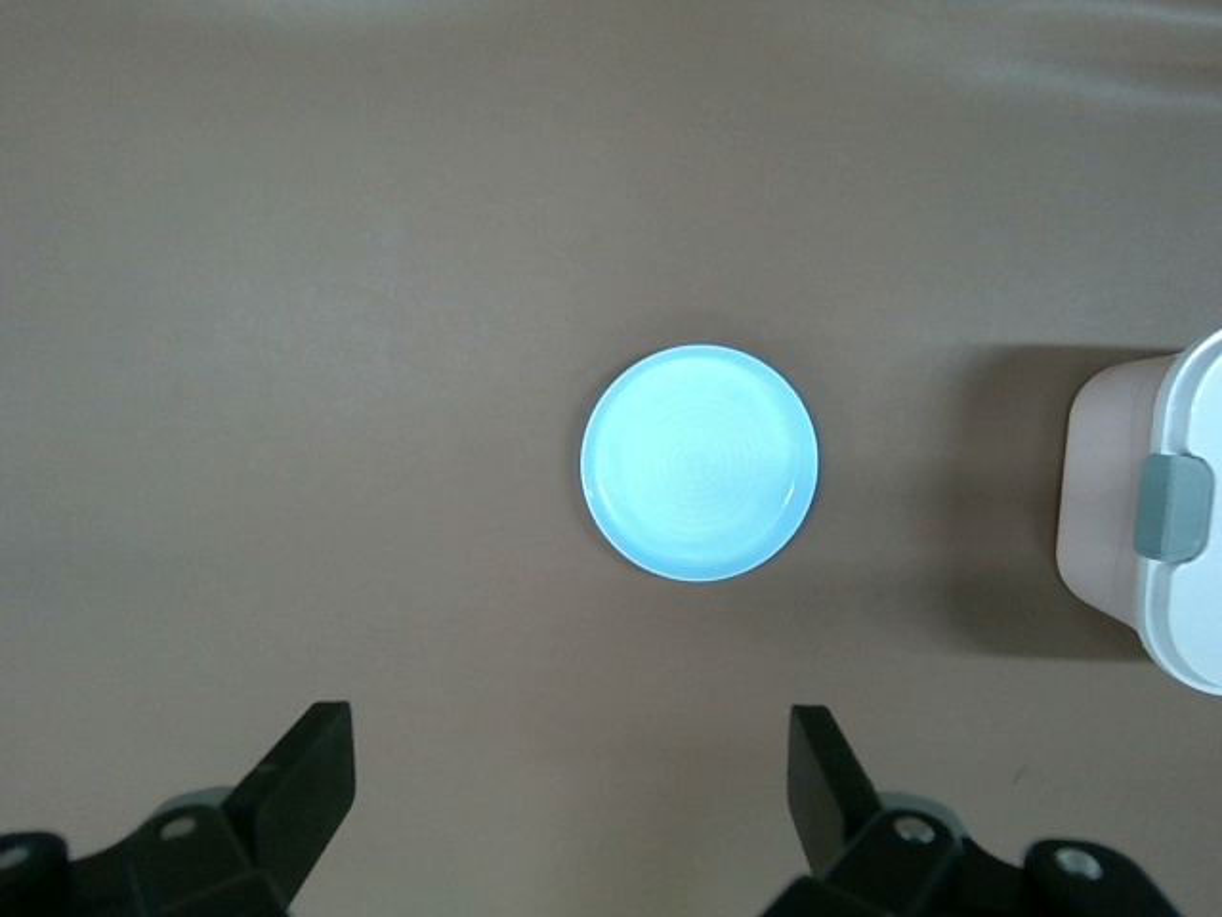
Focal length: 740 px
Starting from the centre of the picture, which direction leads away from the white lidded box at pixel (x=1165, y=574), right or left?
Left.
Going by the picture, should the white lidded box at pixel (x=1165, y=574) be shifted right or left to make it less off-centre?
Left.
